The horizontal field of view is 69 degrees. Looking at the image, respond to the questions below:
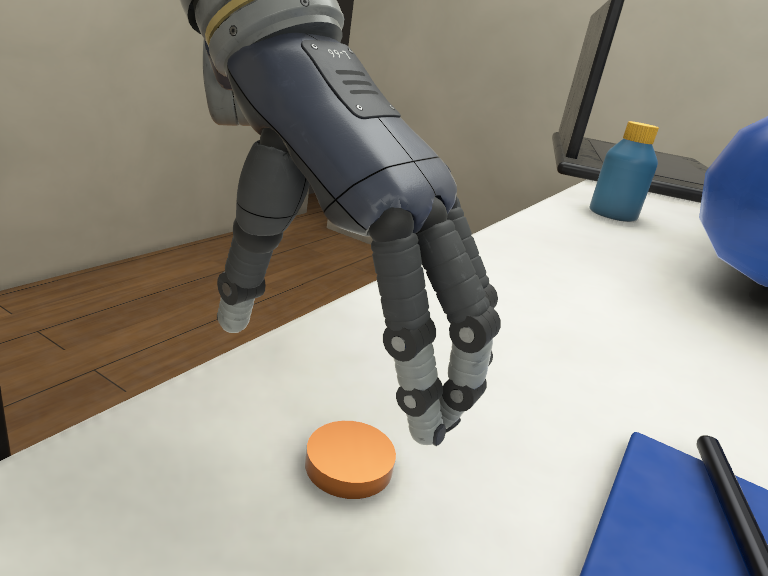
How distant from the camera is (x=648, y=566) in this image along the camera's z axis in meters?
0.257

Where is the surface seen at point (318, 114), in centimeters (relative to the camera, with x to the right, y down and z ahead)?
(-2.4, -6.5, 20.7)

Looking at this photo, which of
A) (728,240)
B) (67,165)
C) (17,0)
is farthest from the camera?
(67,165)

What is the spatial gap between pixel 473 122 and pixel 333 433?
2.186 meters

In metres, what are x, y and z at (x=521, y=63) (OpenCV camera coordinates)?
(0.532, -0.869, 2.145)

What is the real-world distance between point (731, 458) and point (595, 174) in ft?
3.013

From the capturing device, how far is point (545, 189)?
7.309ft

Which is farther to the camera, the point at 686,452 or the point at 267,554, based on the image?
the point at 686,452

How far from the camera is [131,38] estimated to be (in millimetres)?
1896

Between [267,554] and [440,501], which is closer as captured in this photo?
[267,554]

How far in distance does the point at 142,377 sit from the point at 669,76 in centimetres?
194.3

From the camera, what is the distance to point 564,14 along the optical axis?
2.018m

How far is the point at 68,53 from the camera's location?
1.744 m

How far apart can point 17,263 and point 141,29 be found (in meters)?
0.898

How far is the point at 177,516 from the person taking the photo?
0.254 m

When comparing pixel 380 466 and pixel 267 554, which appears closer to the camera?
pixel 267 554

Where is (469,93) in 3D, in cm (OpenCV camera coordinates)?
(35.3, -80.2, 228.7)

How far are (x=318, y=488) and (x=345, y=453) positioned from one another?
0.022 metres

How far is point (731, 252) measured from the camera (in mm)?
581

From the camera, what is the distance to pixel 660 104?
193.3 centimetres

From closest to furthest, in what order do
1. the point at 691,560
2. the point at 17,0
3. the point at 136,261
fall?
the point at 691,560, the point at 17,0, the point at 136,261

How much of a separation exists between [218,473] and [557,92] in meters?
2.138

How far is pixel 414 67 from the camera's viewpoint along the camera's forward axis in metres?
2.385
